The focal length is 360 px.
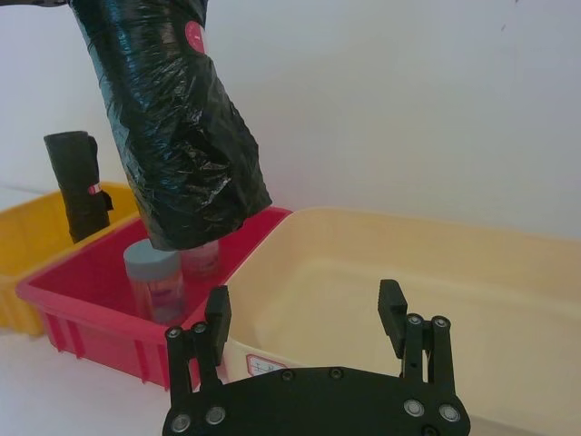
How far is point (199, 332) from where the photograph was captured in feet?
0.473

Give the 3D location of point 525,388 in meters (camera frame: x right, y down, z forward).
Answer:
(0.193, 0.140, 0.290)

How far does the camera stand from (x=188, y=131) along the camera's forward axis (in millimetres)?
128

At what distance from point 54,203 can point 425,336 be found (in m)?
0.542

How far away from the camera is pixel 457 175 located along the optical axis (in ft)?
1.427

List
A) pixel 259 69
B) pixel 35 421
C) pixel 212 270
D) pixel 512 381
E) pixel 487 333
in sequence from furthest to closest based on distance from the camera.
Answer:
pixel 259 69
pixel 212 270
pixel 487 333
pixel 512 381
pixel 35 421

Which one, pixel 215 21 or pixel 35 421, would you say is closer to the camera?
pixel 35 421

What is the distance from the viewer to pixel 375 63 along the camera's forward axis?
41.9cm

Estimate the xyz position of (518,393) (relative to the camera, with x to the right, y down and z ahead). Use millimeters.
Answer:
(185, 142, 286)

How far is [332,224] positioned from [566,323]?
26.3cm

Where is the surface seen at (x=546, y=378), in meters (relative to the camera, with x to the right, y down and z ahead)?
(0.216, 0.136, 0.299)

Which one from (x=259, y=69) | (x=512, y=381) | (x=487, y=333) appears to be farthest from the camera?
(x=259, y=69)

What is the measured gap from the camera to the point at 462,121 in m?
0.411

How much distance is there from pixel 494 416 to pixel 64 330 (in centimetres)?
35.8

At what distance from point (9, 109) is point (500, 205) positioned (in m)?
0.828

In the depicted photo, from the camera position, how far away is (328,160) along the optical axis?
0.483 m

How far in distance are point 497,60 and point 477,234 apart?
7.41 inches

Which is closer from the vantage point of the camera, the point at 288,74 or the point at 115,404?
the point at 115,404

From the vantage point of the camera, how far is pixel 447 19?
379mm

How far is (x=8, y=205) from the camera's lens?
64.2 centimetres

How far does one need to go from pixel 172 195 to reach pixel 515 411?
302mm

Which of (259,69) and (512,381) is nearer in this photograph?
(512,381)

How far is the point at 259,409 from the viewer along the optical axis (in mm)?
103
